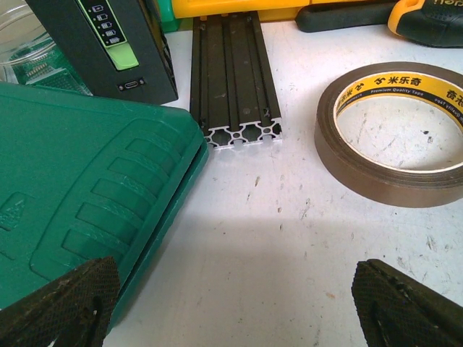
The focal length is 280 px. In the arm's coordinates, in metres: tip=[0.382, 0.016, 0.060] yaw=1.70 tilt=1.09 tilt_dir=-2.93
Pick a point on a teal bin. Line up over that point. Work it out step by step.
Teal bin: at (98, 173)
Spot straight below the gripper: (254, 307)
Error right in the picture ≈ -0.065 m
Error up in the picture ≈ 0.050 m
Picture right, in the arm's axes = (cos(yaw), sin(yaw)) = (cos(1.70), sin(1.70)) = (-0.129, 0.992)
Picture up, in the arm's axes = (-sin(yaw), cos(yaw)) = (-0.992, -0.129)
Move = error right × picture right + error up × picture up = -0.065 × (-0.129, 0.992) + 0.050 × (-0.992, -0.129) = (-0.041, -0.071) m
Target = tip + move = (0.382, 0.016) + (-0.041, -0.071) = (0.341, -0.055) m
Distance to move = √((-0.041)² + (-0.071)²) = 0.082 m
Lined up before the move (within 0.02 m)? 0.082 ≥ 0.02, so no
